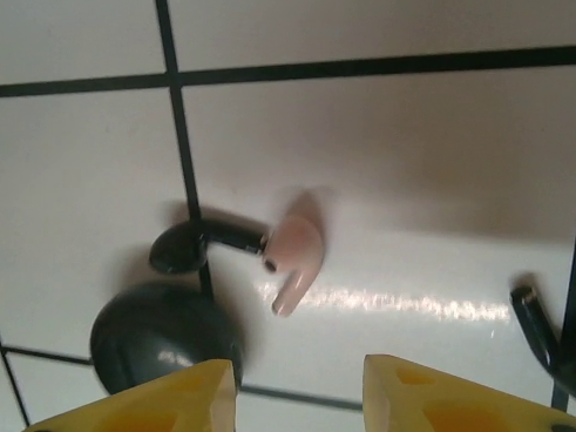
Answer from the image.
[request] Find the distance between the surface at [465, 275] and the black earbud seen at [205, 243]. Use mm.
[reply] 71
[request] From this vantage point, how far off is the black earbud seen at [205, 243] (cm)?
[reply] 13.5
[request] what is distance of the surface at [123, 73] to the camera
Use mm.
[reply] 125
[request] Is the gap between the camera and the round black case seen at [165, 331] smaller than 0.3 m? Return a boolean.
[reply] true
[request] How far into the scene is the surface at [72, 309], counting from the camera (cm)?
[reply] 16.6
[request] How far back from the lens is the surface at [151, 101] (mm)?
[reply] 125
